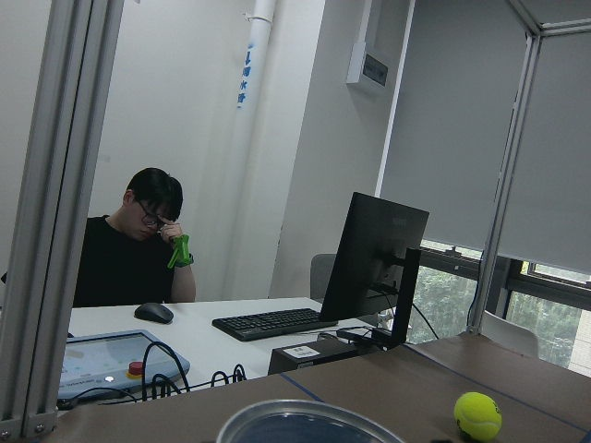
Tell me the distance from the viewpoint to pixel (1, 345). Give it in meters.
Around 0.427 meters
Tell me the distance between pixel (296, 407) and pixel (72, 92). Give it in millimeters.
Around 469 millimeters
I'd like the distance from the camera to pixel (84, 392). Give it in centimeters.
Around 67.6 centimeters
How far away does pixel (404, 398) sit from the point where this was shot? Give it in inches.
Around 29.4 inches
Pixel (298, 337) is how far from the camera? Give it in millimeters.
Around 1256 millimeters
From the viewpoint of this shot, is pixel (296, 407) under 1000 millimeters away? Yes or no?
Yes
